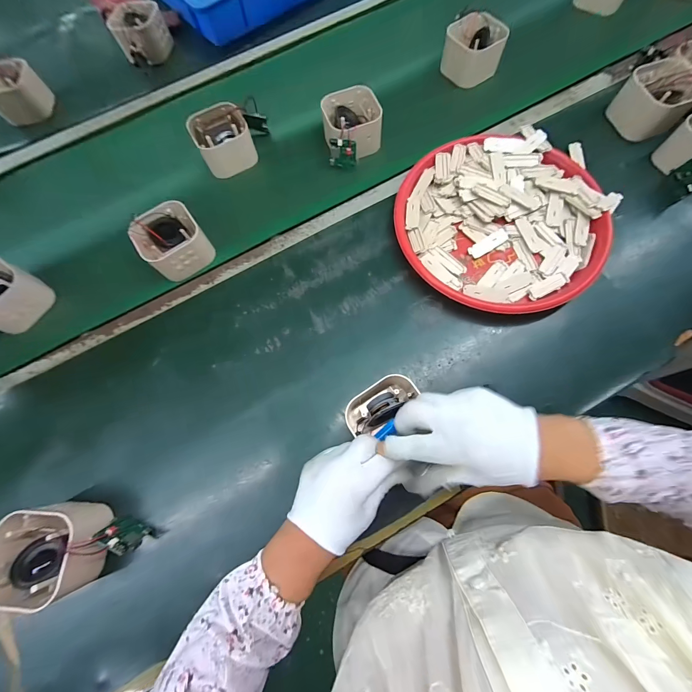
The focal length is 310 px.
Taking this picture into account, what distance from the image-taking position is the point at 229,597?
0.293 meters

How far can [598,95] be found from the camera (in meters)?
0.534

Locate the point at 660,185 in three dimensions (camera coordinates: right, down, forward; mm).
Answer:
(487, -249, 478)

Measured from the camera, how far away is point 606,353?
412mm

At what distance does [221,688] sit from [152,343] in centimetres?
38.0

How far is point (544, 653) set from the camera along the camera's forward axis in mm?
179

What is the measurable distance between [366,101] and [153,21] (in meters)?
0.474

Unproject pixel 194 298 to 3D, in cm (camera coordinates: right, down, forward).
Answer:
(-22.7, -7.1, 46.3)

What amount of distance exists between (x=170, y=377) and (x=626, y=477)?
0.505m

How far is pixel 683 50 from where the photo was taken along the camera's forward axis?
0.482 metres

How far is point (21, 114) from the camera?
573 millimetres

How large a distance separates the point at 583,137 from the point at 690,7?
18.29 inches

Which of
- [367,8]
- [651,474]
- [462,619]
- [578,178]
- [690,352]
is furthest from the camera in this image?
[690,352]

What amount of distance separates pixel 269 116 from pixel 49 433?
62.3cm

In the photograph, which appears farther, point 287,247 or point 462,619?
point 287,247

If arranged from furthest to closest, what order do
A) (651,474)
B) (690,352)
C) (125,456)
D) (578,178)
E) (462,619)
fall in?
(690,352) → (578,178) → (125,456) → (651,474) → (462,619)

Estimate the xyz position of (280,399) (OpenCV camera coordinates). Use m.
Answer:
(-0.089, 0.072, 0.418)

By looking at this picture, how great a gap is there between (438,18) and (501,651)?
1000 millimetres

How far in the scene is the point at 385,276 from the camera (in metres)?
0.457

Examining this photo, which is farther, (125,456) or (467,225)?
(467,225)

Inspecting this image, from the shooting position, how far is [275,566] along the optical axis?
0.296 metres

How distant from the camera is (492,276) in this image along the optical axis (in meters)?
0.438
